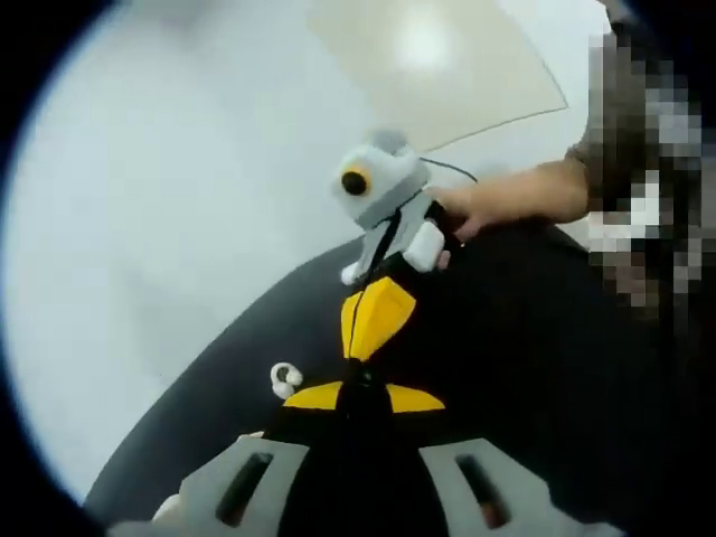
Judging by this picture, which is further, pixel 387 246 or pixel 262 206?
pixel 262 206

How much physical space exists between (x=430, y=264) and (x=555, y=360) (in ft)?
0.31

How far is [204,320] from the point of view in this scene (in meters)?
0.49

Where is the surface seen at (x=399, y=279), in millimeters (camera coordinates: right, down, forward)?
(20, 3, 137)

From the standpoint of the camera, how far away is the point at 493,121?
472mm

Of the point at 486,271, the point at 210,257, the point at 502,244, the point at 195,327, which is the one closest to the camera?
the point at 486,271

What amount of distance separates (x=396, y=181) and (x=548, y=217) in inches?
7.12

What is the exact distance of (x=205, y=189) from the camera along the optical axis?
22.34 inches

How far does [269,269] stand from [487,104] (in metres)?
0.83

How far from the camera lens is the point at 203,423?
0.552 ft

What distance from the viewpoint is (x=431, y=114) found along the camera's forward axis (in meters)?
0.52

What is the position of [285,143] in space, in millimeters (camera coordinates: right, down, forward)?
(-259, -427, 659)

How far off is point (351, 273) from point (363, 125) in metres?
0.49

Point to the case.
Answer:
(168,511)

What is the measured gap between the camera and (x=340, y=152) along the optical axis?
63.7cm

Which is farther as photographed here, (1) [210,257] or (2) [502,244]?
(1) [210,257]

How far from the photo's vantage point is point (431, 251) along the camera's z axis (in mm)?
144

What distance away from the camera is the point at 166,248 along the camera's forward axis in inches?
17.19
